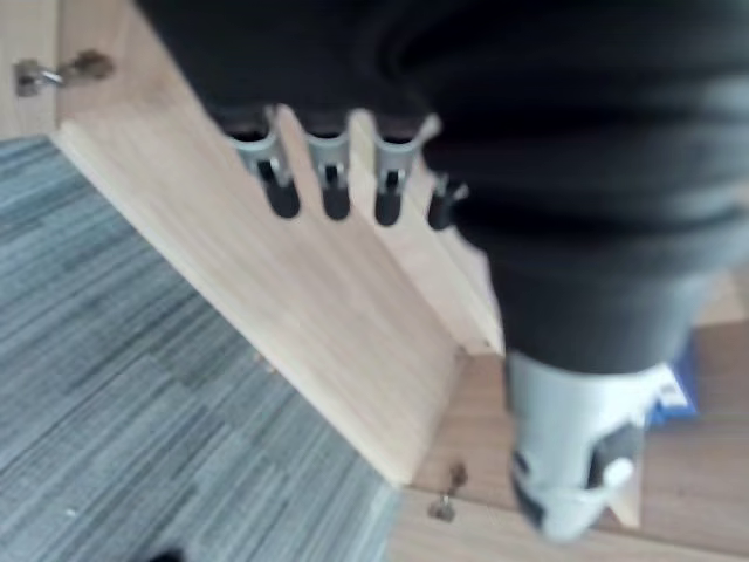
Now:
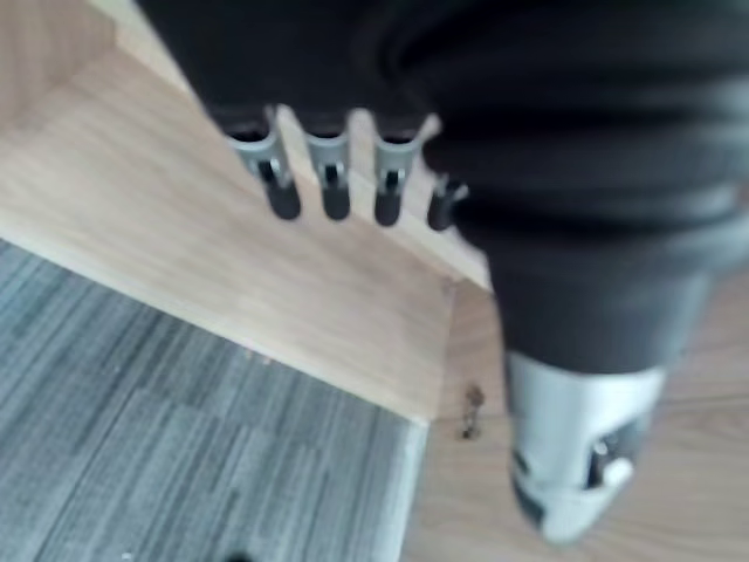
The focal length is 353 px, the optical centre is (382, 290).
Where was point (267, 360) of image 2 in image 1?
[271, 368]
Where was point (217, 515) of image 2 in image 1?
[169, 505]
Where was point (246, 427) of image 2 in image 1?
[228, 426]
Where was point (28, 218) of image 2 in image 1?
[121, 173]
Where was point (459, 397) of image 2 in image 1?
[441, 470]
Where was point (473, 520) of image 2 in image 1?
out of view
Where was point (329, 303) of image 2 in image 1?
[345, 334]
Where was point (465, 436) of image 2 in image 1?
[438, 514]
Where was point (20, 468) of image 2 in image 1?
[14, 389]
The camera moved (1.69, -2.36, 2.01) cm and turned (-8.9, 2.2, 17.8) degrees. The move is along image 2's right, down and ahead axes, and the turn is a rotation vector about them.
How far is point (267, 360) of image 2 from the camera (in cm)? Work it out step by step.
Same point in image 1: (271, 368)
Lens distortion: small
With the camera's turn undone = (271, 368) rotated by (8.9, -2.2, -17.8) degrees = (280, 345)
Shift in y = 345 − 360 = -15 px
Pixels from centre = 345 − 290 = 55 px
Depth = (focal length × move down − pixels from centre × move ahead) ÷ shift = (353 × (-2.36) − 55 × 2.01) ÷ (-15) = (-833.08 − 110.55) ÷ (-15) = -943.63 ÷ (-15) = 62.9 cm
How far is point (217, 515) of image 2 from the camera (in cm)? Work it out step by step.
Same point in image 1: (169, 505)
Lens distortion: small
With the camera's turn undone = (169, 505) rotated by (8.9, -2.2, -17.8) degrees = (234, 491)
Shift in y = 491 − 515 = -24 px
Pixels from centre = 491 − 290 = 201 px
Depth = (focal length × move down − pixels from centre × move ahead) ÷ shift = (353 × (-2.36) − 201 × 2.01) ÷ (-24) = (-833.08 − 404.01) ÷ (-24) = -1237.09 ÷ (-24) = 51.5 cm
